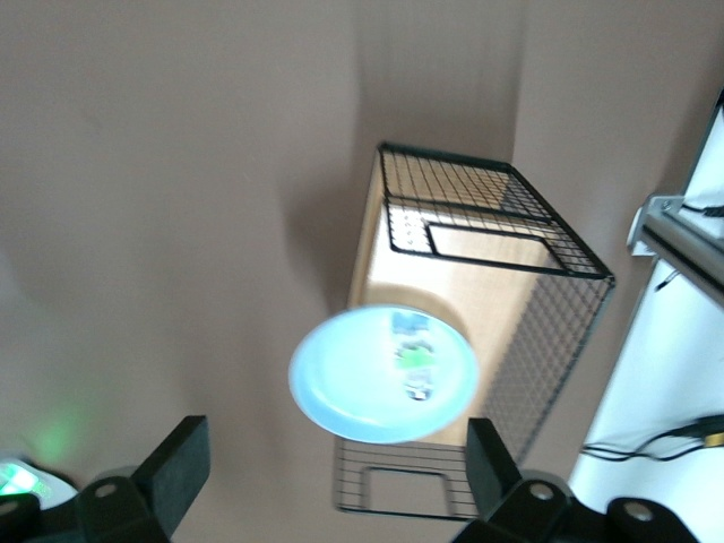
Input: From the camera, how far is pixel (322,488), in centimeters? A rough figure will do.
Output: About 83 centimeters.
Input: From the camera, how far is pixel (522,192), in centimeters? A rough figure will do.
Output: About 45 centimeters.
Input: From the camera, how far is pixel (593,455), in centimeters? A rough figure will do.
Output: About 78 centimeters.
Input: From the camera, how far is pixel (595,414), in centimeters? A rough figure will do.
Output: About 73 centimeters.
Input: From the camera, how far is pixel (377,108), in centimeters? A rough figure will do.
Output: About 47 centimeters.
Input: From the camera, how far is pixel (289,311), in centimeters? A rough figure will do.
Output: About 61 centimeters.
